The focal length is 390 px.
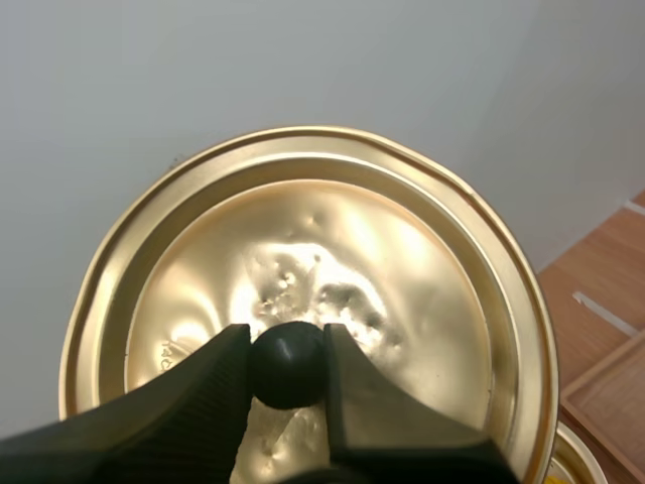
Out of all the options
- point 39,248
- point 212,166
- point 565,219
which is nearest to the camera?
point 212,166

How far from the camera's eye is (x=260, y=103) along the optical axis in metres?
0.292

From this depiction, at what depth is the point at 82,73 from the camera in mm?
240

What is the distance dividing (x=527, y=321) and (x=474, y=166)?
320 mm

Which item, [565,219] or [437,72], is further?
[565,219]

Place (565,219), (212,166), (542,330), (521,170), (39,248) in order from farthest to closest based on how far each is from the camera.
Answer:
(565,219)
(521,170)
(39,248)
(212,166)
(542,330)

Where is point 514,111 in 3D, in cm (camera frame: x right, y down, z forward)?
(19.1, -13.2, 40.1)

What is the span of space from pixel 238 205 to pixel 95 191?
0.181m

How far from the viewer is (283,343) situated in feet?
0.388

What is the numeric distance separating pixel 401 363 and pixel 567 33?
39.8 cm

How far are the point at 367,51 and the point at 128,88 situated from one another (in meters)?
0.176

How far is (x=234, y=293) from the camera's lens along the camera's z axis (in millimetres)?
147

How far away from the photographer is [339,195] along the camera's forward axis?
0.152m

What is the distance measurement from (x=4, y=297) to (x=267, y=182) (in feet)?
0.873

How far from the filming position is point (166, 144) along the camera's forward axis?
0.920ft

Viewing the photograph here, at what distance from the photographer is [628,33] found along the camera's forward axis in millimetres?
409

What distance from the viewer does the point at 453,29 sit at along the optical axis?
0.325m

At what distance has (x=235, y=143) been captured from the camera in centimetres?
14.8

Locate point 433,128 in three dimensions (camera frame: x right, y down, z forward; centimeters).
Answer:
(9.9, -10.5, 37.0)

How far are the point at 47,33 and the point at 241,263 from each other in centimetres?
19.6

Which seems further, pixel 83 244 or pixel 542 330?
pixel 83 244

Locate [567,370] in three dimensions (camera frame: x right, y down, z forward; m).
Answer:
(0.296, 0.163, 0.482)

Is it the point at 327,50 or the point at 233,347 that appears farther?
the point at 327,50
